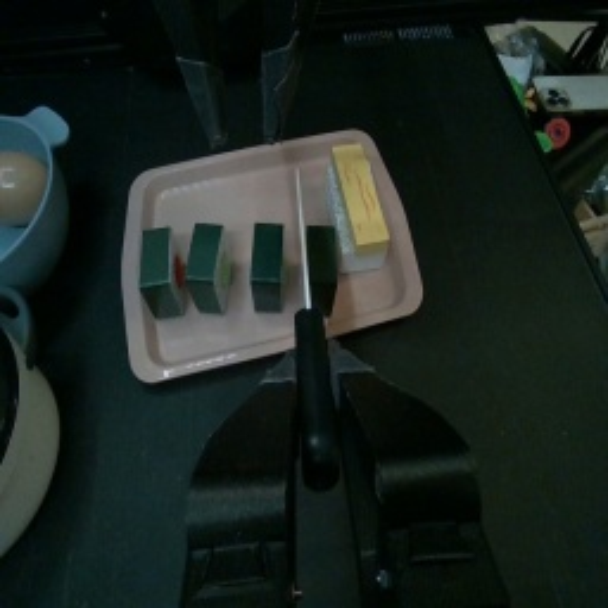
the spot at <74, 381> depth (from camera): 0.269 metres
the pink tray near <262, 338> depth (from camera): 0.288 metres
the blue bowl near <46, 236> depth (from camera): 0.262 metres
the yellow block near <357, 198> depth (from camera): 0.310 metres
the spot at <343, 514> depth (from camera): 0.248 metres
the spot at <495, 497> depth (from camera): 0.256 metres
